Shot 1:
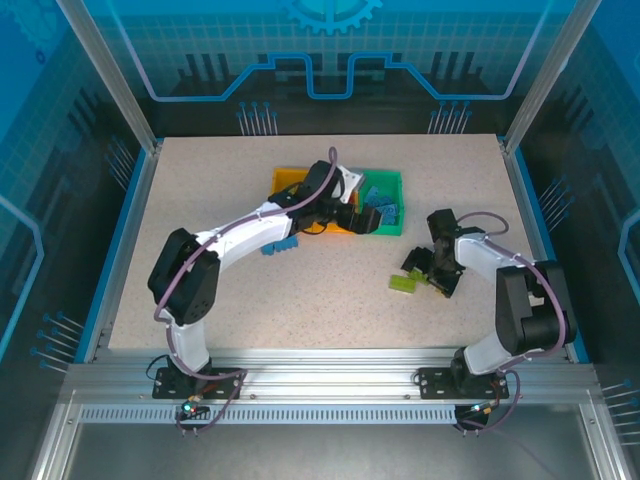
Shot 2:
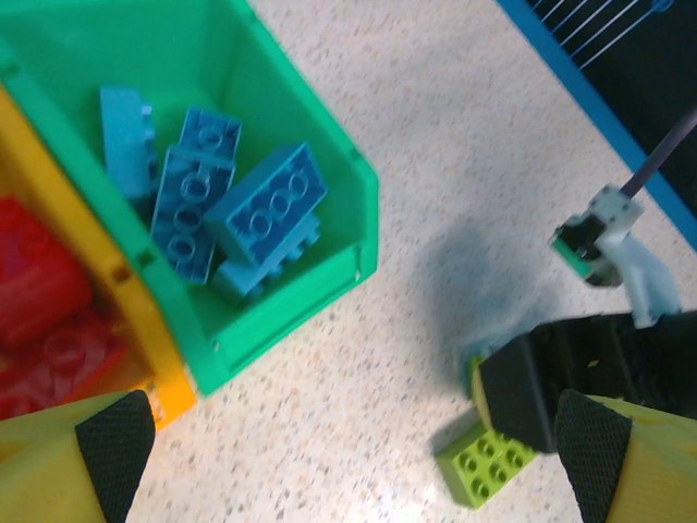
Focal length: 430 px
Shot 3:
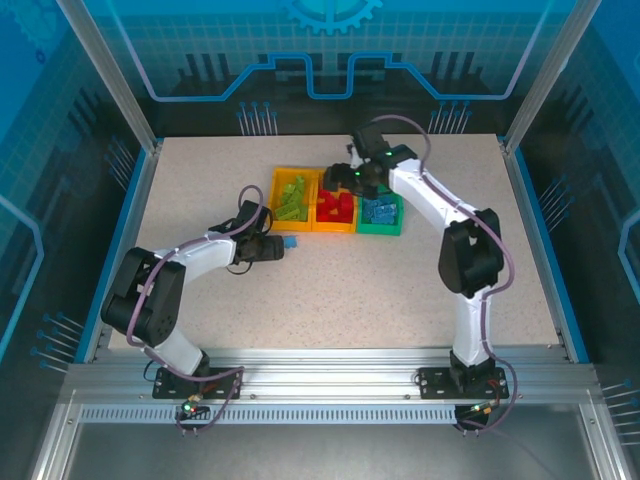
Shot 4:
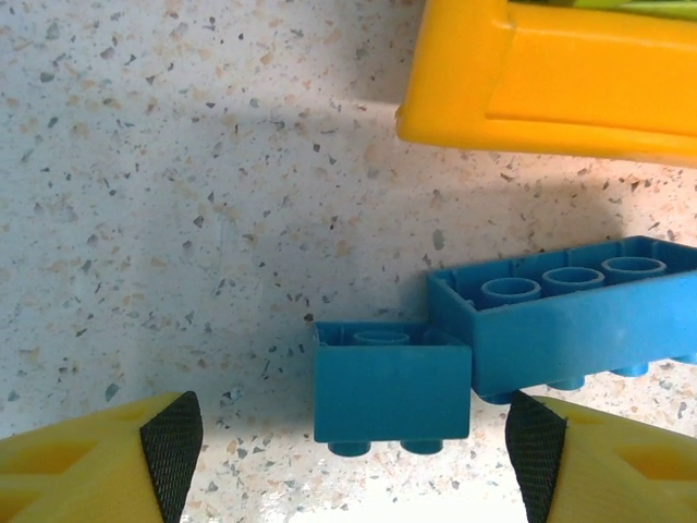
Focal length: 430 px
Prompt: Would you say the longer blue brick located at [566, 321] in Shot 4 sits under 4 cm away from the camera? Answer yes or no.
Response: no

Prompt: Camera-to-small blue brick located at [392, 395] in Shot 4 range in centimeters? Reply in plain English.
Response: Measured from the camera, the small blue brick located at [392, 395] in Shot 4 is 8.4 cm away.

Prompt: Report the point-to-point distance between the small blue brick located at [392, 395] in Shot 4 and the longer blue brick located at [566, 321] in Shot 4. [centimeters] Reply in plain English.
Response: A string stretched from the small blue brick located at [392, 395] in Shot 4 to the longer blue brick located at [566, 321] in Shot 4 would measure 3.9 cm.

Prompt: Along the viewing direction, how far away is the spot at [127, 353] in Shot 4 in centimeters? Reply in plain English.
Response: The range from the camera to the spot at [127, 353] in Shot 4 is 10.9 cm.

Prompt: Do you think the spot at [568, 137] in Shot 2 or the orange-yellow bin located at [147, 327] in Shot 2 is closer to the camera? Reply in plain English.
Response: The nearer to the camera, of the spot at [568, 137] in Shot 2 and the orange-yellow bin located at [147, 327] in Shot 2, is the orange-yellow bin located at [147, 327] in Shot 2.

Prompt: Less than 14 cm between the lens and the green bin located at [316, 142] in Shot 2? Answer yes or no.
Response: no

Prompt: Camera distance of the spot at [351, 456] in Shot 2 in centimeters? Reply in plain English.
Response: The depth of the spot at [351, 456] in Shot 2 is 24.3 cm.

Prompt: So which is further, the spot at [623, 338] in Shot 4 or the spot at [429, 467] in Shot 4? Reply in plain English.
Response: Comparing how far the spot at [623, 338] in Shot 4 and the spot at [429, 467] in Shot 4 are from the camera, the farther is the spot at [429, 467] in Shot 4.

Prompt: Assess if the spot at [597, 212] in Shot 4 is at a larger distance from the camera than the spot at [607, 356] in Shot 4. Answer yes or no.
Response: yes

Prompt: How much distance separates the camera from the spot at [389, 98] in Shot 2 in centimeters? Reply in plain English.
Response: The scene depth at the spot at [389, 98] in Shot 2 is 34.9 cm.

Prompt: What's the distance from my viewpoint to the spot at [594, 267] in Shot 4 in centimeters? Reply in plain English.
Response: The depth of the spot at [594, 267] in Shot 4 is 11.7 cm.

